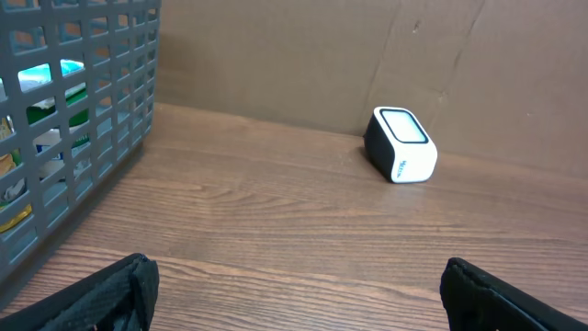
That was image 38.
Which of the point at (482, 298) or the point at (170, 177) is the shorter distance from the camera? The point at (482, 298)
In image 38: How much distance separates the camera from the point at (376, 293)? About 11.8 inches
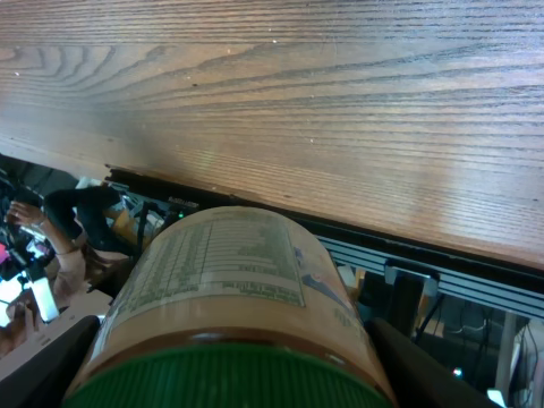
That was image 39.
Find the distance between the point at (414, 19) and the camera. About 6.2 inches
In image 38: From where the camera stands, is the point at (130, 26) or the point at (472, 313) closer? The point at (472, 313)
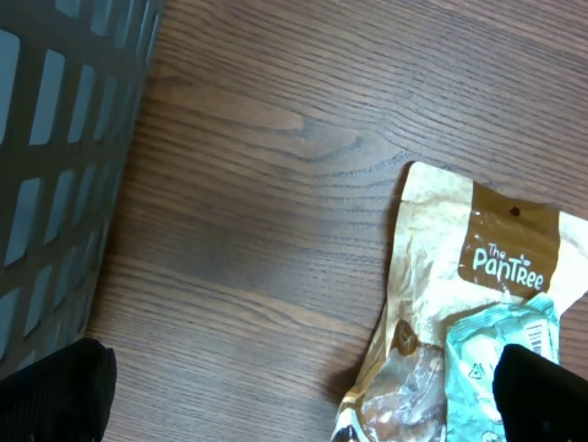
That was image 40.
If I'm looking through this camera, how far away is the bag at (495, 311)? About 9.5 inches
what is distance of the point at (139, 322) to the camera About 10.9 inches
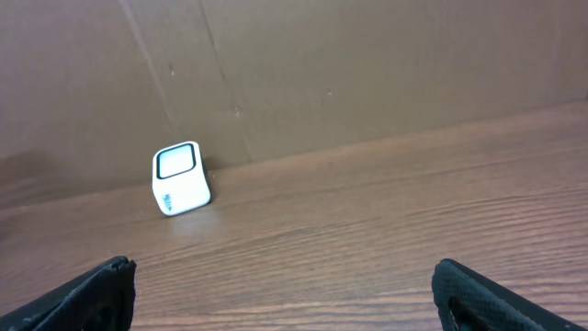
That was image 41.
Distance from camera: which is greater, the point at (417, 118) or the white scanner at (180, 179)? The point at (417, 118)
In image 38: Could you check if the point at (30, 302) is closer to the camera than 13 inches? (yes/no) Yes
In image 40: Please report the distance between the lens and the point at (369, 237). About 10.6 inches
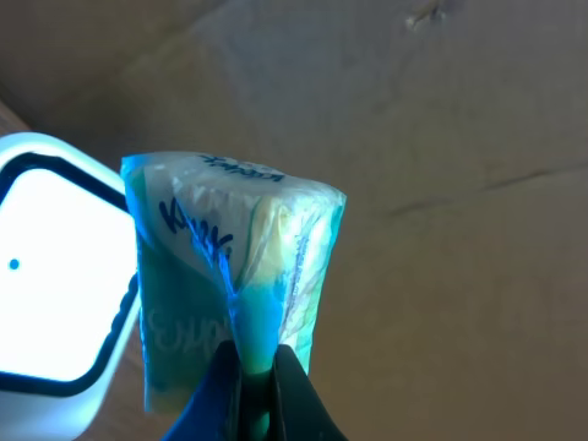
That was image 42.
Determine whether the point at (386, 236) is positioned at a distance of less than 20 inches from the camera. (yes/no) Yes
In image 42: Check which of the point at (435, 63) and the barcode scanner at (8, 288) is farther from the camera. The point at (435, 63)
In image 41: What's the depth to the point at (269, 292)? About 12.8 inches
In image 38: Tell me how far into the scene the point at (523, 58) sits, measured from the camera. About 21.9 inches
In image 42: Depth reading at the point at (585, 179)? About 8.0 inches
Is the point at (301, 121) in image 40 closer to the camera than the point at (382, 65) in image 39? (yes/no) No
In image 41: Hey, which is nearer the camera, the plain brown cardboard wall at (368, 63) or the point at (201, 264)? The point at (201, 264)
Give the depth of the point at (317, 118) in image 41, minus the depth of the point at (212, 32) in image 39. 15.7 inches
